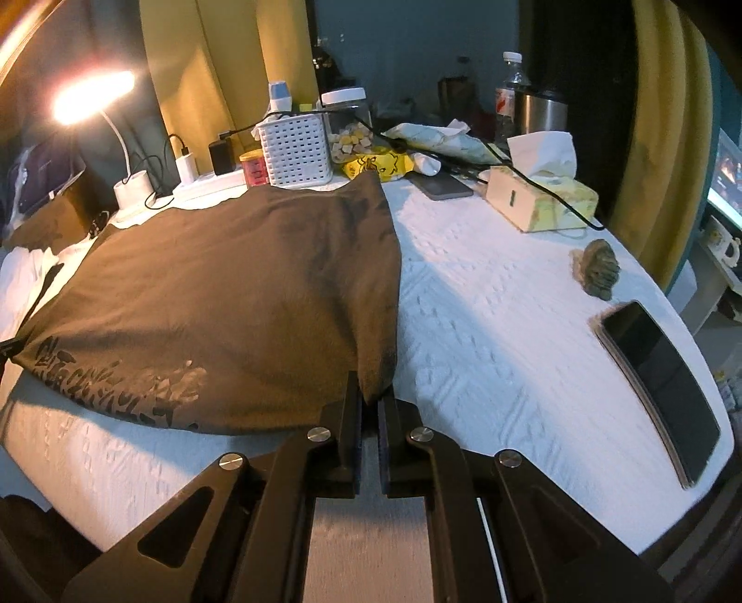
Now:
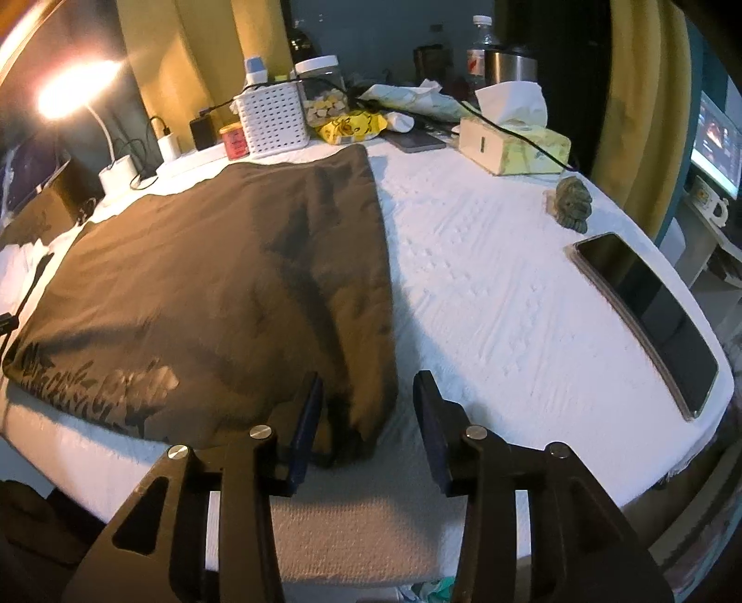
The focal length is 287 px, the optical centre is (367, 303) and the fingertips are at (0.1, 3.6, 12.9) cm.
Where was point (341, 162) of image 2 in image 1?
[360, 194]
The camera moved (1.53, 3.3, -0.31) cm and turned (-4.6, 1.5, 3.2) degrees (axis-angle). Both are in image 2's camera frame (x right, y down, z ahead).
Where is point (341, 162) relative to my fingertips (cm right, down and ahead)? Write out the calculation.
Match in image 1: (360, 194)
Lens distortion: too large to triangulate
Depth ≈ 29.9 cm
Right of the camera ≈ -3.0 cm
Down from the camera ≈ -16.0 cm
From the fingertips = (right, down, depth) − fingertips = (-3.0, -16.0, 29.9) − (0.1, 3.6, 12.9) = (-3.1, -19.6, 17.0) cm
Between the fingers? no
